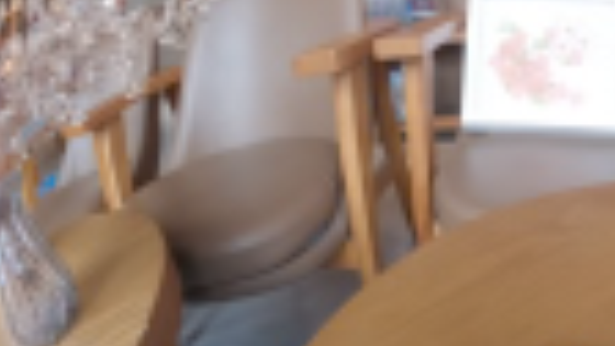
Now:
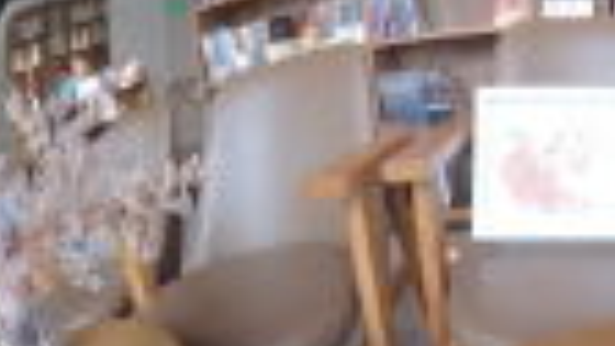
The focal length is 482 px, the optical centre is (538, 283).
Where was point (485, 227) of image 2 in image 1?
[475, 114]
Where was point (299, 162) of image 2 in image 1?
[283, 56]
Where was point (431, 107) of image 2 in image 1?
[416, 13]
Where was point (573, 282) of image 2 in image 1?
[565, 167]
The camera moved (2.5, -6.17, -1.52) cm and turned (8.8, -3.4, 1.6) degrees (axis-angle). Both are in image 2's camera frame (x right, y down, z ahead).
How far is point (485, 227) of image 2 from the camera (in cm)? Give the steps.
Match in image 1: (475, 114)
Lens distortion: too large to triangulate
Depth by eye ≈ 82.6 cm
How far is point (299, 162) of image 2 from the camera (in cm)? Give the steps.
Match in image 1: (283, 56)
Lens distortion: too large to triangulate
Depth by eye ≈ 90.3 cm
